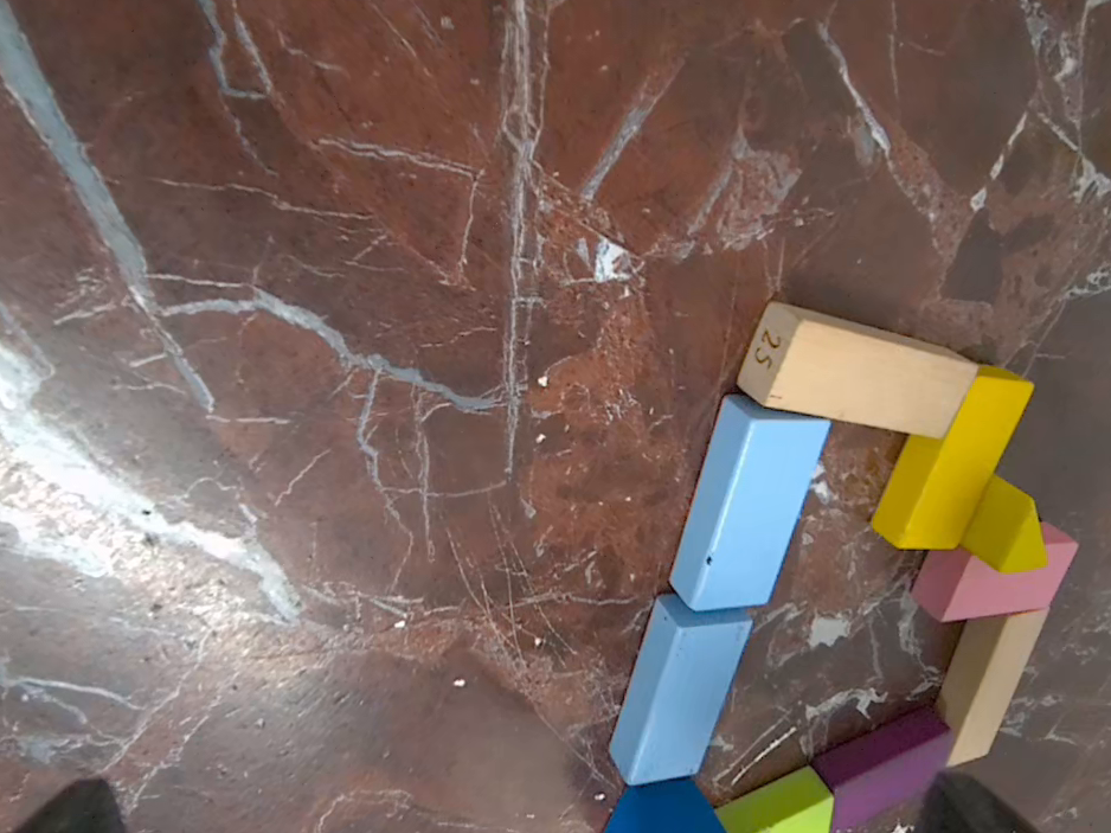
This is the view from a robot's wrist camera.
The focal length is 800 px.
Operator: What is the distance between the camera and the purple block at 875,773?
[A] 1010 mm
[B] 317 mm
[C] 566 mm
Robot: B
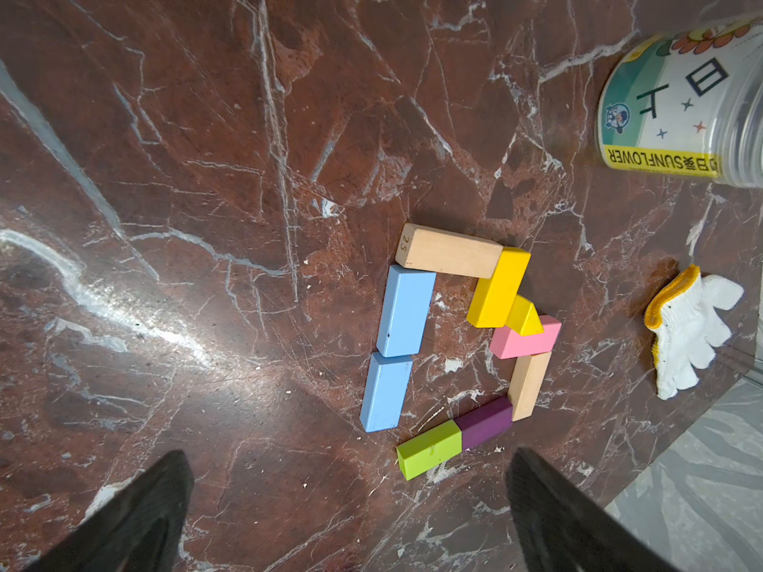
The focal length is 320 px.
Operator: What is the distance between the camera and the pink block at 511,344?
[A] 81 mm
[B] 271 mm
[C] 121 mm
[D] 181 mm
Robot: B
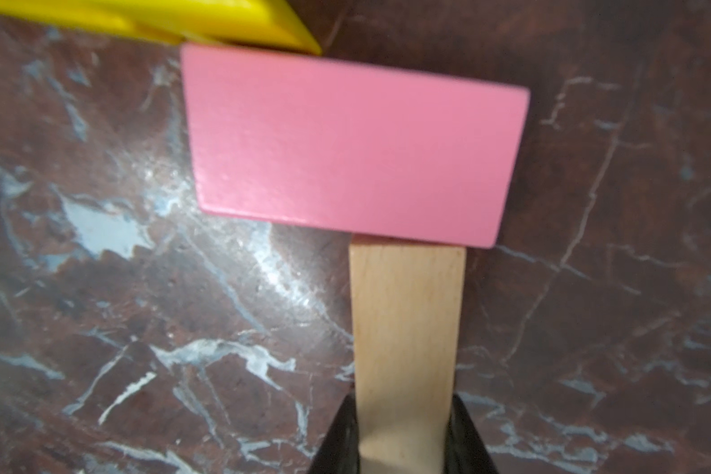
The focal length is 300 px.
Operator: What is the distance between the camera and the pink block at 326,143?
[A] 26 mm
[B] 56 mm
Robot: B
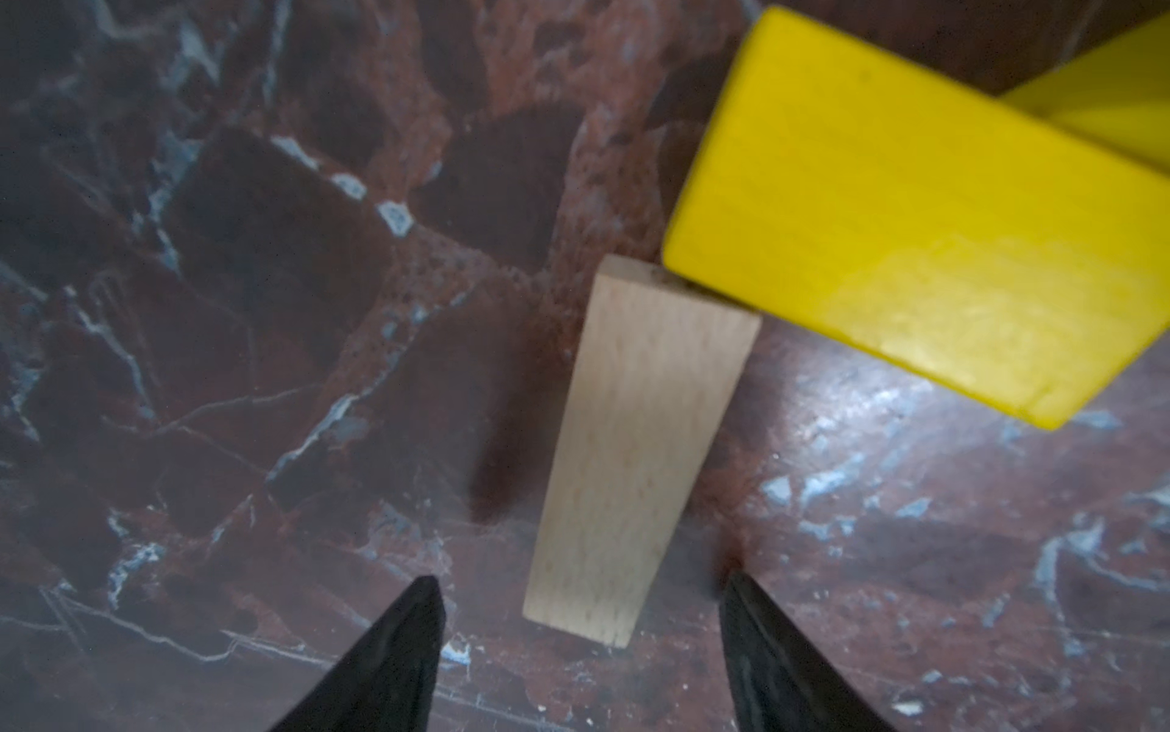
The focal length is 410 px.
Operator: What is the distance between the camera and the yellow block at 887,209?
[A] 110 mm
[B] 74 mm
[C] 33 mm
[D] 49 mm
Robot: D
